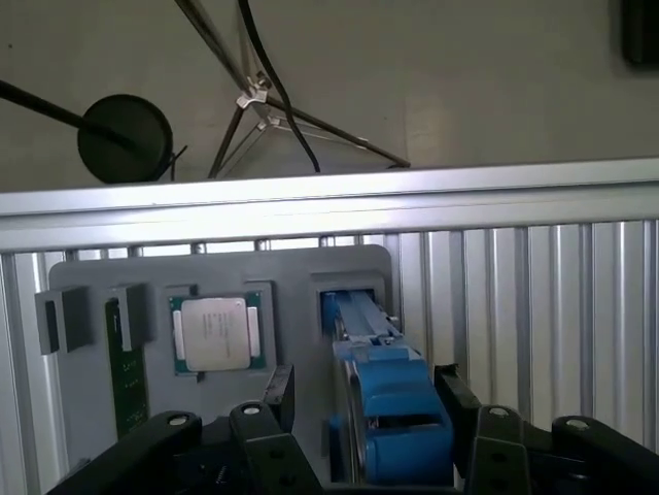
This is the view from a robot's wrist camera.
The distance from the camera to the point at (616, 56) comes out to 104.4 cm.
Going straight from the point at (276, 58) to the processor chip seen at (217, 332) covers 96.2 cm.
The picture puts the processor chip seen at (217, 332) at a depth of 23.5 cm.
